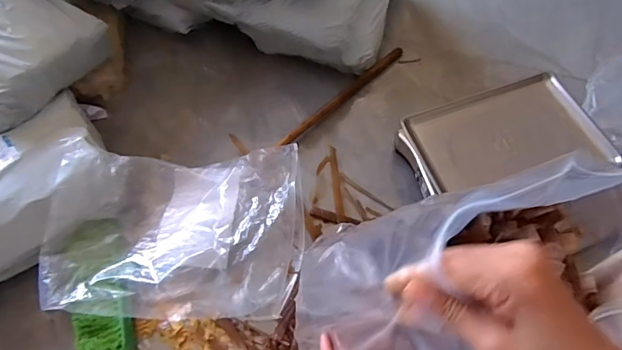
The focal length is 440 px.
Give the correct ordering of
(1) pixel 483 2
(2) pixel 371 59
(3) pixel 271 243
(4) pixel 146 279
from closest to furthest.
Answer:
(4) pixel 146 279
(3) pixel 271 243
(2) pixel 371 59
(1) pixel 483 2

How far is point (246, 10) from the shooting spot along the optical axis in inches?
37.20

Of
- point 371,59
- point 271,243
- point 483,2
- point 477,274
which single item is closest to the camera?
point 477,274

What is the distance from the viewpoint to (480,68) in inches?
40.75

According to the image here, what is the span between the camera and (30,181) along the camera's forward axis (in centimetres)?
78.3

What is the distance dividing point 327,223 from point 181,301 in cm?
31.1

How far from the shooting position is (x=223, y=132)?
3.248 ft

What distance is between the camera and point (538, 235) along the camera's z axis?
1.359 ft

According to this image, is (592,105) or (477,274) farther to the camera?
(592,105)

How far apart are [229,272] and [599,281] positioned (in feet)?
1.808

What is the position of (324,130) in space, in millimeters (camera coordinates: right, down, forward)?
(29, -98, 960)

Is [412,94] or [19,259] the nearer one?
[19,259]

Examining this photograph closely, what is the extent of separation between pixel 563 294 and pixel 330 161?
0.705 m

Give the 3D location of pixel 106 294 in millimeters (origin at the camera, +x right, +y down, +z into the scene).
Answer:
(-351, 205, 745)

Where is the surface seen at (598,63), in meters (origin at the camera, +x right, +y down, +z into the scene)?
(0.660, -0.257, 1.006)

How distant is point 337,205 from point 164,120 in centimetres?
46.1

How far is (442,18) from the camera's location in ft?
3.568

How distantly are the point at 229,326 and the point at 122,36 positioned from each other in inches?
31.21

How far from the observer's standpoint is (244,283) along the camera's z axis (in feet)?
2.641

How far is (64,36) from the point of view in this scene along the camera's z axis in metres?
0.884

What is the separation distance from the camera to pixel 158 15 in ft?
3.608

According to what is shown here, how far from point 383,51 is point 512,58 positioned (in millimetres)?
298
